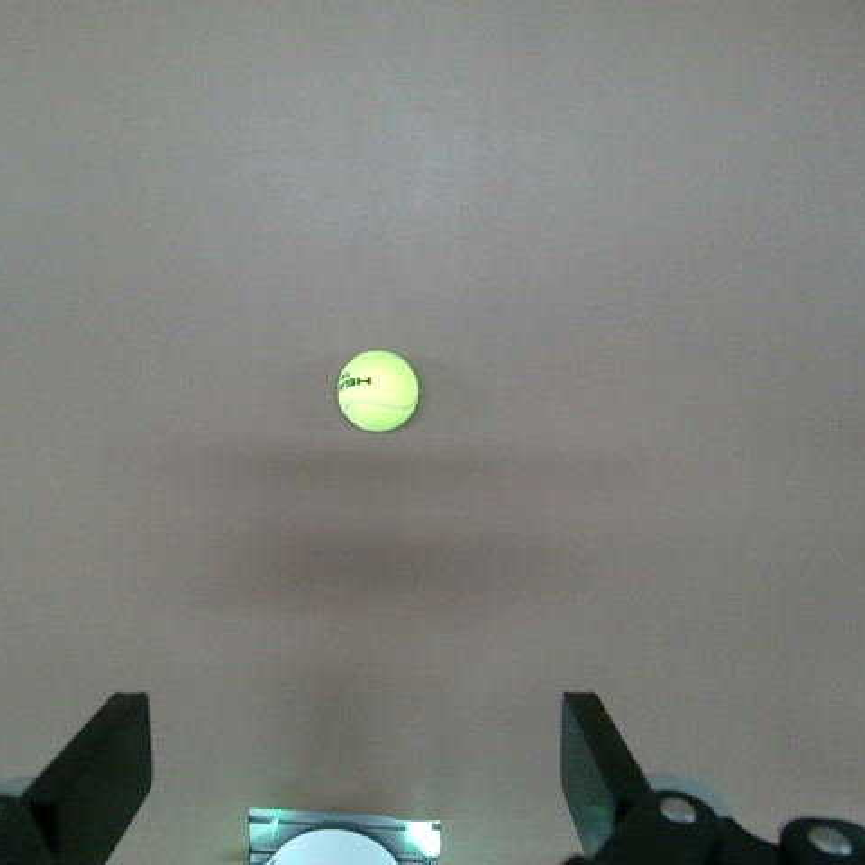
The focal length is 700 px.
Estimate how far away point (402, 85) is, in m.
0.547
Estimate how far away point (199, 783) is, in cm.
69.0
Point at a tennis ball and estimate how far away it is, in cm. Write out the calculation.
Pixel: (379, 388)
Edges: (377, 350), (377, 431)
Span in pixels = 431 - 350 = 81 px
Real span: about 6.4 cm
Depth = focal length * real span / span in pixels = 700 * 6.4 / 81 = 55.3 cm
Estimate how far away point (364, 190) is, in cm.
56.5
